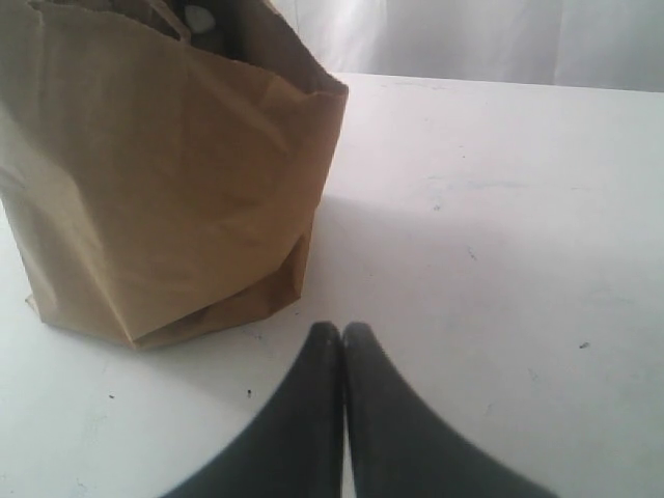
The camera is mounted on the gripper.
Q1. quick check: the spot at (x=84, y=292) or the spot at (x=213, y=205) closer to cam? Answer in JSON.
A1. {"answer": "spot at (x=213, y=205)"}

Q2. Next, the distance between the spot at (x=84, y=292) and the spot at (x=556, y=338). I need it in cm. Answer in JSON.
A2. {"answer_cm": 30.1}

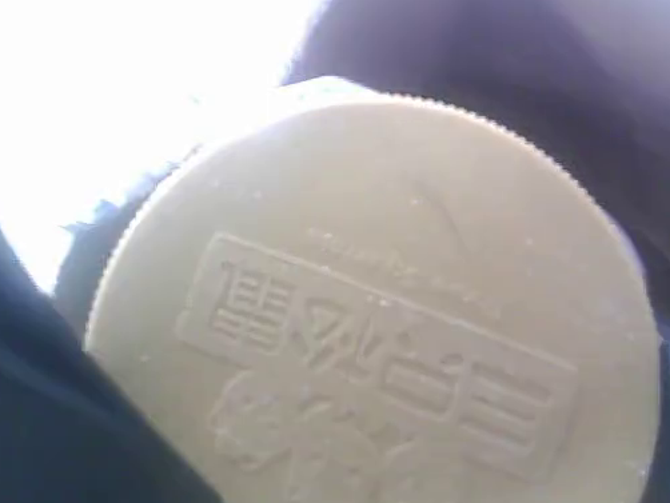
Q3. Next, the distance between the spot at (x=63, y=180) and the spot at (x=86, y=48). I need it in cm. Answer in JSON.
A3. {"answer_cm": 9.6}

